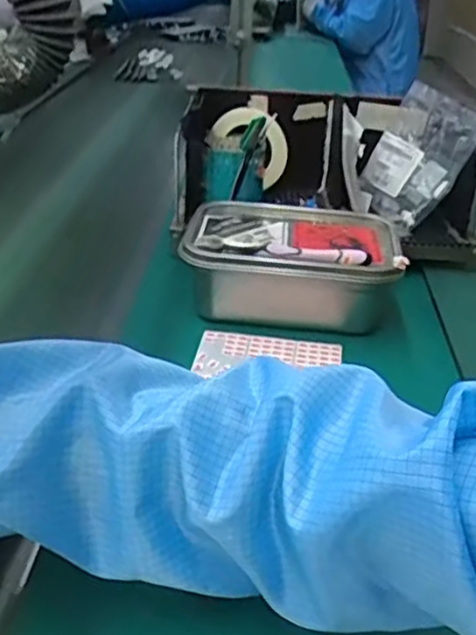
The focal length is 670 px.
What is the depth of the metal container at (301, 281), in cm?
77.7
